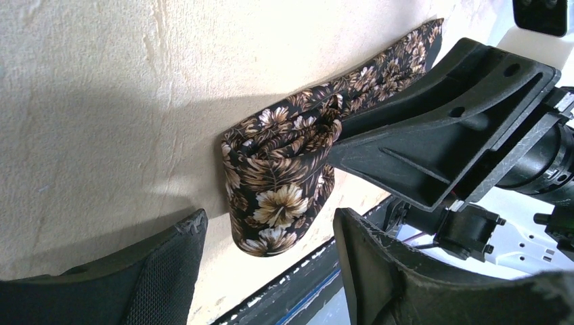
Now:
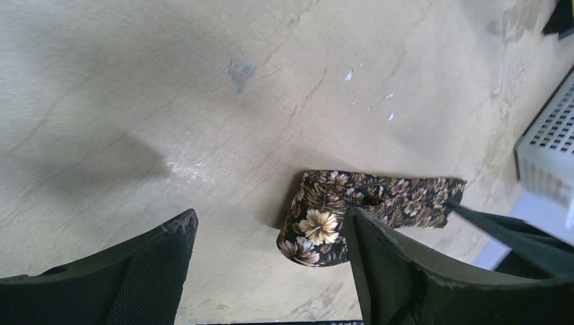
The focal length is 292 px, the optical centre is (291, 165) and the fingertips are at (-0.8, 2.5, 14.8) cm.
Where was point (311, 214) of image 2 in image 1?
[263, 200]
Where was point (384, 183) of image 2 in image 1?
[341, 87]
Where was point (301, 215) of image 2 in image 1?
[251, 206]
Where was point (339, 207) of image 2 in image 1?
[296, 172]
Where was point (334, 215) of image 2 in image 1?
[293, 184]
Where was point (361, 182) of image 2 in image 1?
[309, 102]
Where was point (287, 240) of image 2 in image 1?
[248, 239]
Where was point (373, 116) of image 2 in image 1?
out of view
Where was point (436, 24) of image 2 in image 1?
out of view
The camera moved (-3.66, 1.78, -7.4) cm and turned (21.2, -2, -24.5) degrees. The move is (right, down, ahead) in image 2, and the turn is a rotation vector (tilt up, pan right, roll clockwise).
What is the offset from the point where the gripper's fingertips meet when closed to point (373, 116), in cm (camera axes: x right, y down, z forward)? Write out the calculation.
Same point in image 1: out of view, so can't triangulate
Estimated depth ≈ 24.2 cm
Right of the camera = (x - centre x) × depth / focal length = (373 - 291) × 24.2 / 292 = 6.8 cm
Down from the camera = (y - centre y) × depth / focal length = (116 - 165) × 24.2 / 292 = -4.1 cm
Offset = (right, down, depth) - fingertips = (6.8, -4.1, 24.2) - (-0.8, 2.5, 14.8) = (7.6, -6.6, 9.4) cm
Between the fingers? no
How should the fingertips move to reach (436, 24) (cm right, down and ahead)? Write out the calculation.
Same point in image 1: out of view, so can't triangulate
Estimated depth ≈ 23.6 cm
Right of the camera ≈ 11.9 cm
Down from the camera ≈ -11.5 cm
Offset = (right, down, depth) - fingertips = (11.9, -11.5, 23.6) - (-0.8, 2.5, 14.8) = (12.7, -14.0, 8.8) cm
Between the fingers? no
